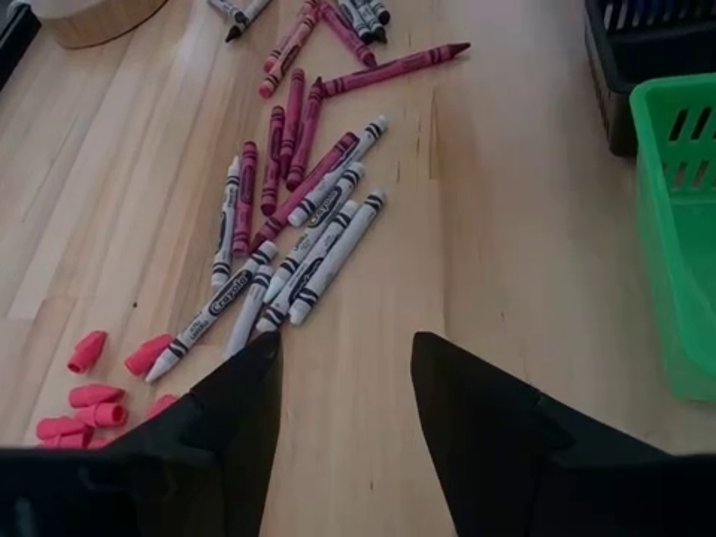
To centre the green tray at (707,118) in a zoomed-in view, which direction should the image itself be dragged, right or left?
left
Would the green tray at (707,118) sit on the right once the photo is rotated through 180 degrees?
no
